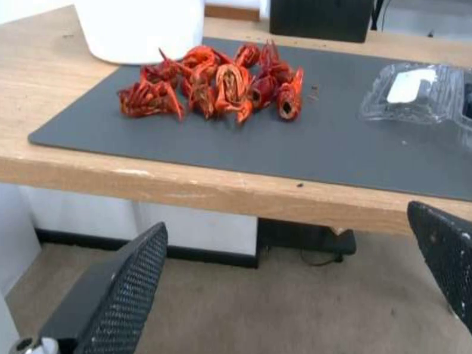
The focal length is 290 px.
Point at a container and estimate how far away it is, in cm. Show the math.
Position in the image: (131, 18)
Edges: (80, 21), (203, 21)
Size in pixels = 203 - 80 = 123 px
Actual size ≈ 18.3 cm
Depth = focal length × actual size / size in pixels = 290 × 18.3 / 123 = 43.1 cm
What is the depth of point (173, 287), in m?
1.177
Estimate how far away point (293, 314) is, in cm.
112.5
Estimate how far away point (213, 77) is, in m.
0.390
